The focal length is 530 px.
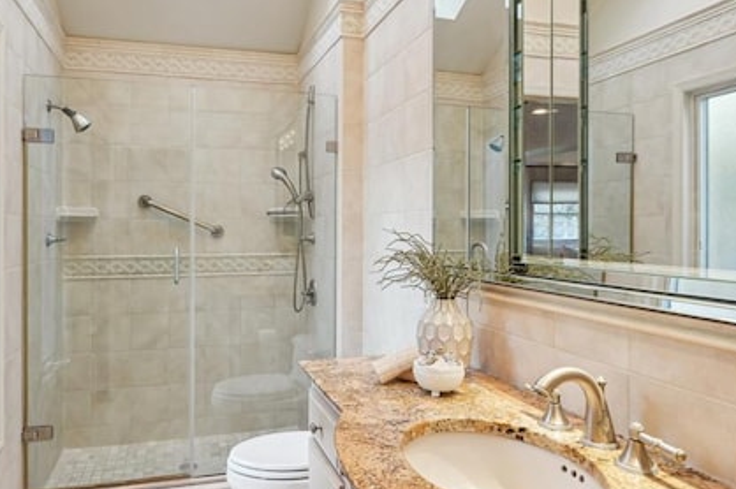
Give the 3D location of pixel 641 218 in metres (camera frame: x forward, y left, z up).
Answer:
(1.17, -0.57, 0.05)

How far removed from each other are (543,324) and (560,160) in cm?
42

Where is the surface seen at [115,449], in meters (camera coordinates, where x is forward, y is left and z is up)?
(2.70, 1.34, -1.09)

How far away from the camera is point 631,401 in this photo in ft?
3.69

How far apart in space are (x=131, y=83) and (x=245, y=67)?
0.78 meters

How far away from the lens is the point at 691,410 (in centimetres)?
100

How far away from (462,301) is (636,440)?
2.81 feet

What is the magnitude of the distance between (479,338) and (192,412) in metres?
1.79

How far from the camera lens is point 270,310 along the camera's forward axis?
3.03m

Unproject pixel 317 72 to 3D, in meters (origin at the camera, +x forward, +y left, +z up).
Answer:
(3.01, 0.29, 0.96)

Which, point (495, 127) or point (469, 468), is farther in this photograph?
point (495, 127)

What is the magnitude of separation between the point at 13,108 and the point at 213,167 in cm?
104

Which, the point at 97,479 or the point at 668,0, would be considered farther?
the point at 97,479

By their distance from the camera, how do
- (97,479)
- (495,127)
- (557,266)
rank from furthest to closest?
(97,479) > (495,127) > (557,266)

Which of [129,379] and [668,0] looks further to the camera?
[129,379]

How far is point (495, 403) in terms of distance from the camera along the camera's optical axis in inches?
53.1

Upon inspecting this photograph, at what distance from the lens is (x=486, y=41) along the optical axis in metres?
1.72

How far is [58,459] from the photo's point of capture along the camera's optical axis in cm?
247

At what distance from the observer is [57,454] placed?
246 centimetres

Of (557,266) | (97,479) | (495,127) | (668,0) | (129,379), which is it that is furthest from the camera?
(129,379)

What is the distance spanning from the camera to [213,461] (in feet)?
8.56

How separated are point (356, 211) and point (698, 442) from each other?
5.95 ft

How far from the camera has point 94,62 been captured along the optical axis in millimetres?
3045
